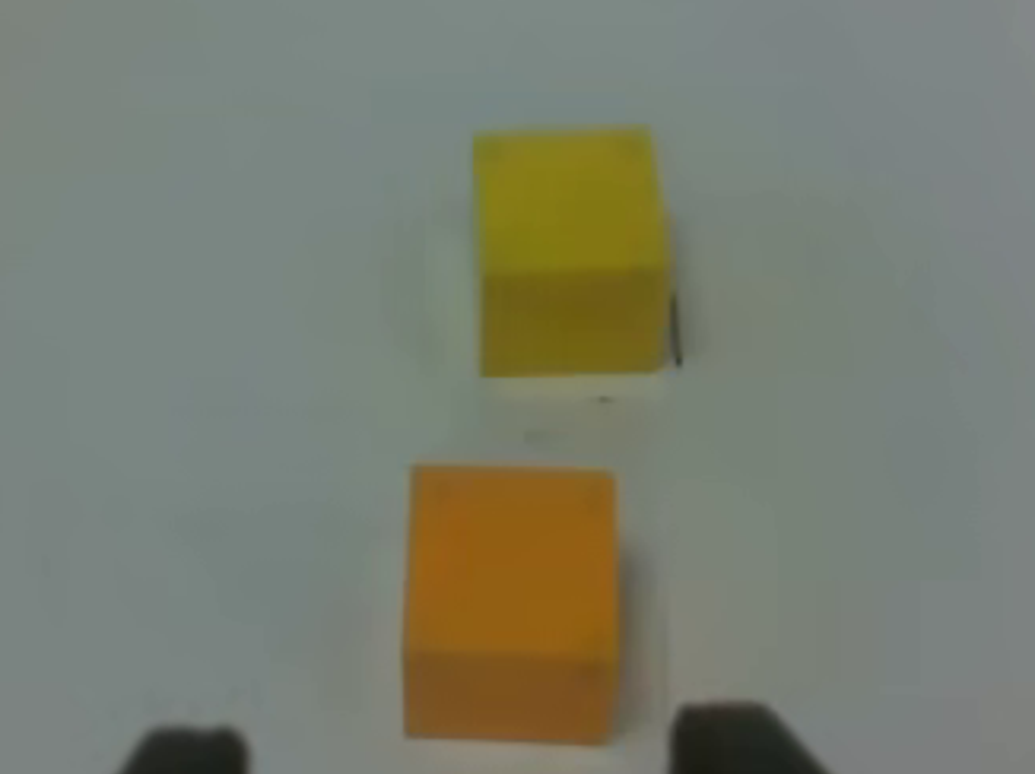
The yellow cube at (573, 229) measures 4.1 centimeters across.
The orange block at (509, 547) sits 36.6 centimeters from the camera.
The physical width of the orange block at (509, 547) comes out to 3.9 centimeters.
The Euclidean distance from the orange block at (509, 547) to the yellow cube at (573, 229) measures 8.0 centimeters.
